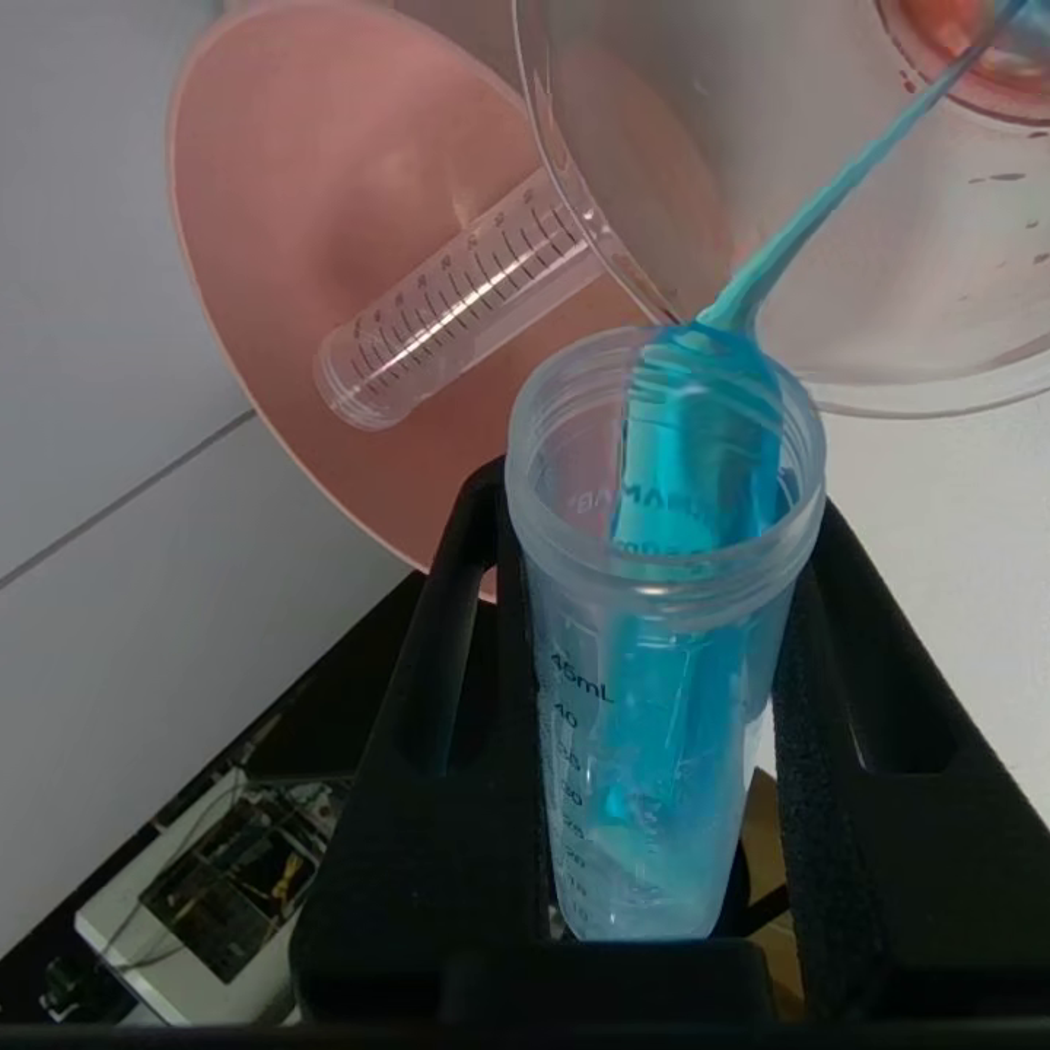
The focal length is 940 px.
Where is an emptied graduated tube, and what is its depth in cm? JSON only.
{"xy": [519, 260], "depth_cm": 22.1}
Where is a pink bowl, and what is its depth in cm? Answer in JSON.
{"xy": [350, 136], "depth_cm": 24.1}
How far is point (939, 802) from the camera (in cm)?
7.4
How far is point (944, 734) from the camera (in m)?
0.081
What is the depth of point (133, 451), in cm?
38.1
